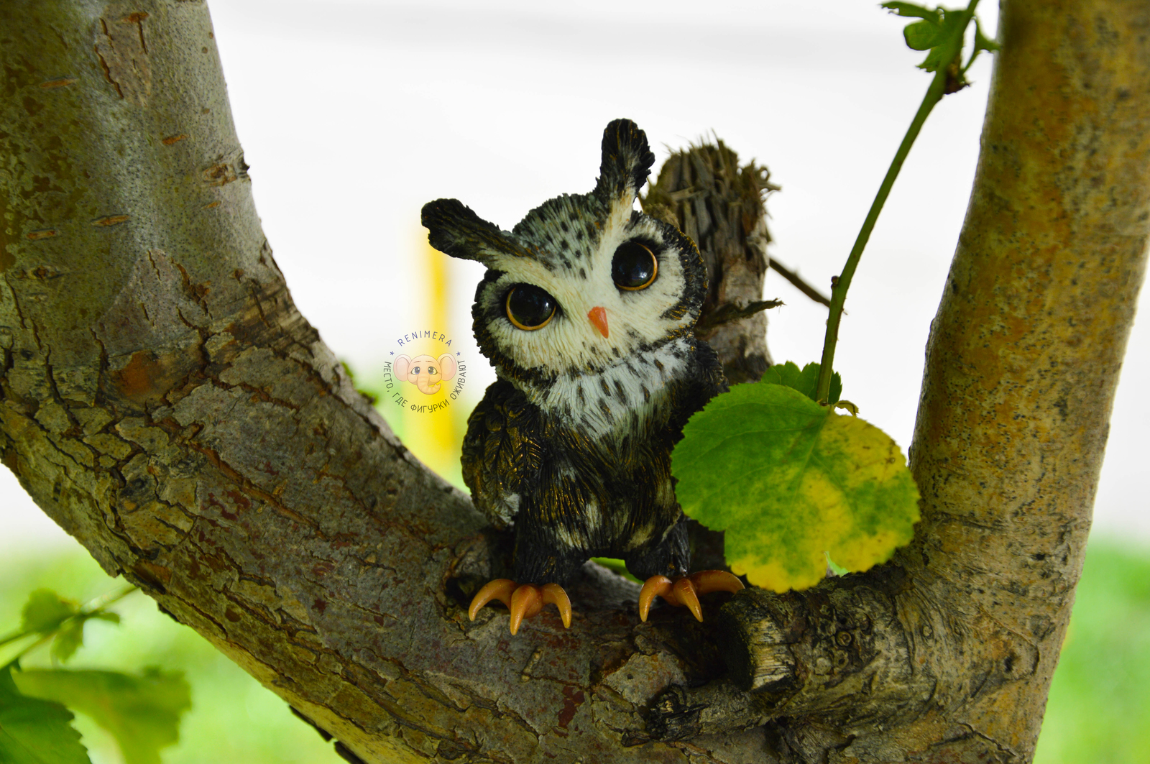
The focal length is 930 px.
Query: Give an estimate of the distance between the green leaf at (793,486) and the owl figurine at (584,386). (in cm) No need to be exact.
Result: approx. 5 cm
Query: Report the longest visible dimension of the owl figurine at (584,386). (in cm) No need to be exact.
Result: approx. 11 cm
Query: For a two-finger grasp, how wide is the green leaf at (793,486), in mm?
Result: approx. 44 mm
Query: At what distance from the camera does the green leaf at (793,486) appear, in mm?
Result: approx. 164 mm
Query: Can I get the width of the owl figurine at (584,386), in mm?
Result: approx. 52 mm
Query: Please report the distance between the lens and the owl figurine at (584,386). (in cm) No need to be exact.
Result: approx. 20 cm
